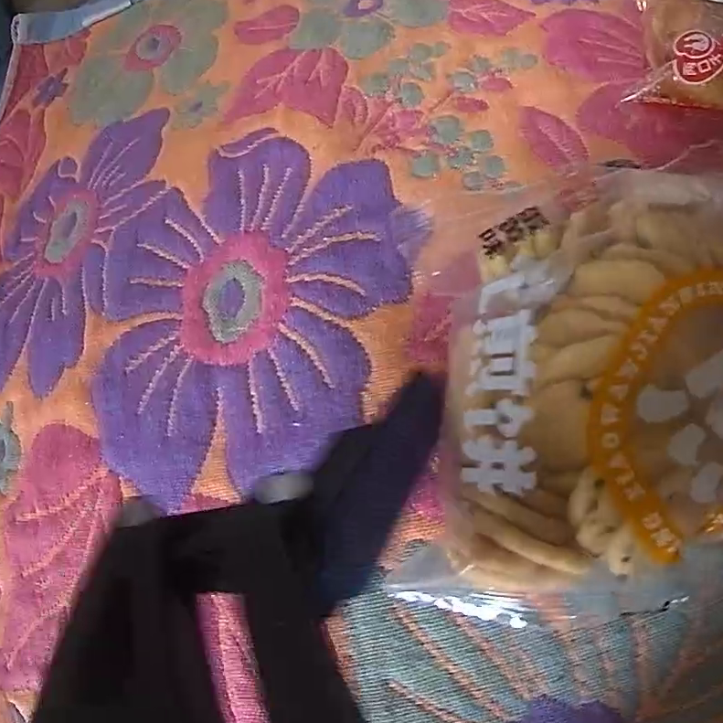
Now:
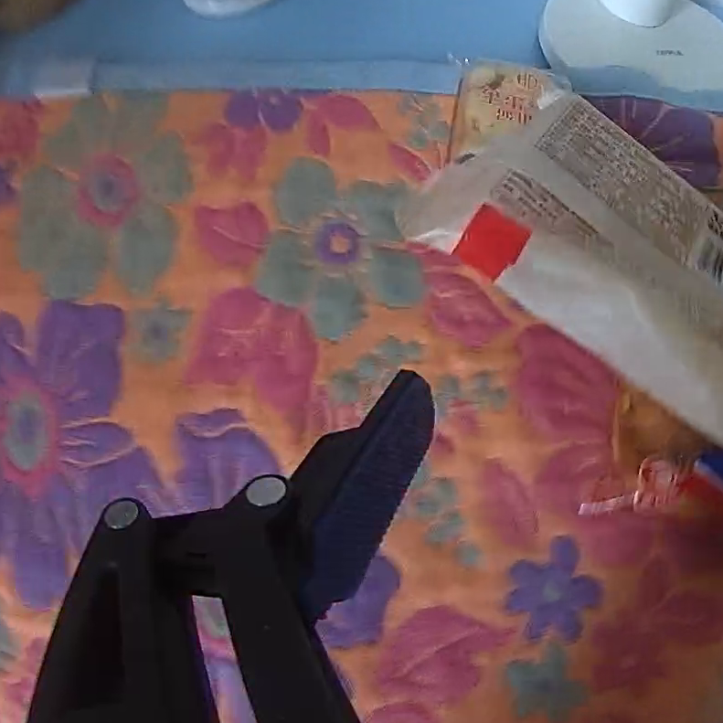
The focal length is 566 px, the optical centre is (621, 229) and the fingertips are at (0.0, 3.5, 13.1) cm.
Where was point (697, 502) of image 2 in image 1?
out of view
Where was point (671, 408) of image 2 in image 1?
out of view
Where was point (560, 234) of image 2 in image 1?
out of view
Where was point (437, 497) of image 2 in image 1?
[471, 148]
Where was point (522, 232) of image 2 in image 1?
out of view
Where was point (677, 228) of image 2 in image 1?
out of view
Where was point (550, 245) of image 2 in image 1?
out of view
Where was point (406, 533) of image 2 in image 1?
[440, 186]
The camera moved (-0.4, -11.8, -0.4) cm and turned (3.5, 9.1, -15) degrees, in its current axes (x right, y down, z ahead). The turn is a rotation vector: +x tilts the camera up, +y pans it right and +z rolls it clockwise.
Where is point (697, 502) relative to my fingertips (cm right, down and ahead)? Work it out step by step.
Match in image 1: out of view, so can't triangulate
Estimated depth ≈ 16.4 cm
Right of the camera ≈ 2.4 cm
Down from the camera ≈ 8.7 cm
From the fingertips = (right, down, depth) - fingertips = (2.4, 8.7, 16.4) - (0.0, 3.5, 13.1) = (2.4, 5.2, 3.3) cm
Between the fingers? no
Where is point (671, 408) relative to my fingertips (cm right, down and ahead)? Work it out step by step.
Match in image 1: out of view, so can't triangulate
Estimated depth ≈ 17.5 cm
Right of the camera ≈ 1.6 cm
Down from the camera ≈ 5.7 cm
From the fingertips = (right, down, depth) - fingertips = (1.6, 5.7, 17.5) - (0.0, 3.5, 13.1) = (1.6, 2.2, 4.4) cm
Between the fingers? no
